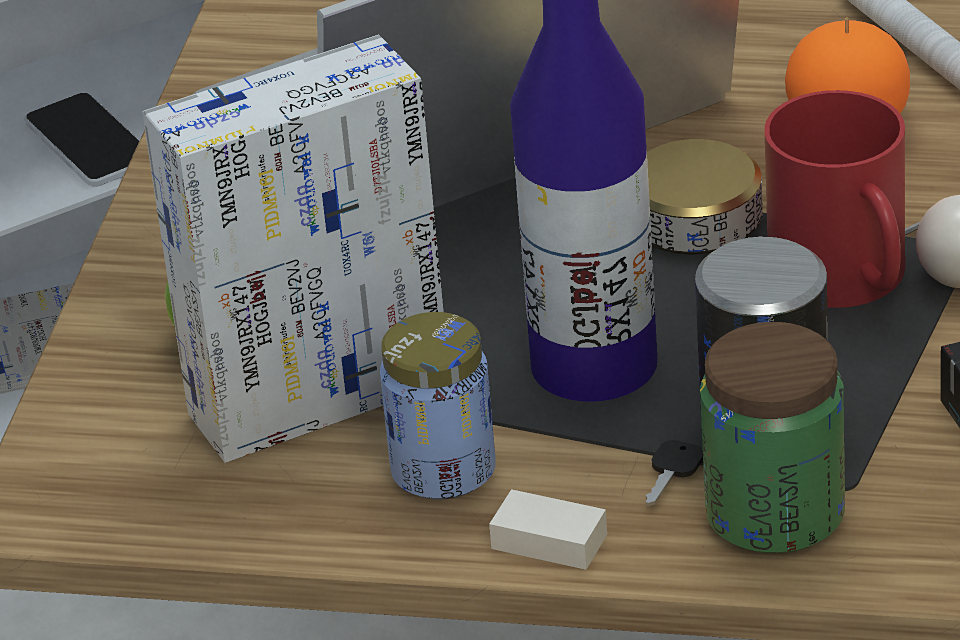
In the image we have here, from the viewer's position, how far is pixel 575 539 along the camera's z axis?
6.450 ft

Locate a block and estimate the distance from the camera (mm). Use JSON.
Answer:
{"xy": [548, 529], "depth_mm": 1975}

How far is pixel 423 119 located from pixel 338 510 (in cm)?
22.9

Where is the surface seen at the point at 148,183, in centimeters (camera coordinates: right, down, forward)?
(-21.7, -8.9, 231.7)

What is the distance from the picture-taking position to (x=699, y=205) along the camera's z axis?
218.5 centimetres

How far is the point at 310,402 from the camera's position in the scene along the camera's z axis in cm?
207.4

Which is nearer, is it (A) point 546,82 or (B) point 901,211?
(A) point 546,82

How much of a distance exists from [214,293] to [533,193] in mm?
190

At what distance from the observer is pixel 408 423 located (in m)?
2.00

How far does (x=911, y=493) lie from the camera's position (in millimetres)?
2006

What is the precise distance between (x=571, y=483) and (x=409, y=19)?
0.31 meters

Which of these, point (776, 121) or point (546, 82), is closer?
point (546, 82)

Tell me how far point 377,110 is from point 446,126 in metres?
0.24

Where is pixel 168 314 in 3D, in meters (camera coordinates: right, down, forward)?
(-0.189, -0.003, 2.149)

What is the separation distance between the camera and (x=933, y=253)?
212.7 cm

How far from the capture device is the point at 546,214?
2019 mm

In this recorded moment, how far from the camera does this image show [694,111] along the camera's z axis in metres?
2.34

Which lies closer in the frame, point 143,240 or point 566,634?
point 143,240
